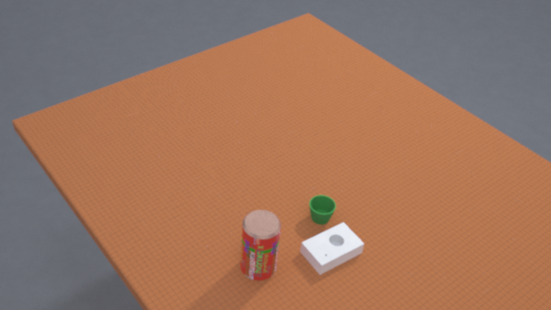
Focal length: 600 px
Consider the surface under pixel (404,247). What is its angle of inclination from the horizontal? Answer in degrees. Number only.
0
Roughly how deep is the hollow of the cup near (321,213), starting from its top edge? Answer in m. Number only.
0.03
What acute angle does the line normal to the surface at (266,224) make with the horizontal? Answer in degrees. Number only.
90
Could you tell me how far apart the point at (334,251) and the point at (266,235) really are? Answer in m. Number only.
0.17
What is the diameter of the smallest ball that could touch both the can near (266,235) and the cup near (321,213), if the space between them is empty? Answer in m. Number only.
0.12
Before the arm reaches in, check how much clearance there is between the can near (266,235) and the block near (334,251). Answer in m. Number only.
0.06
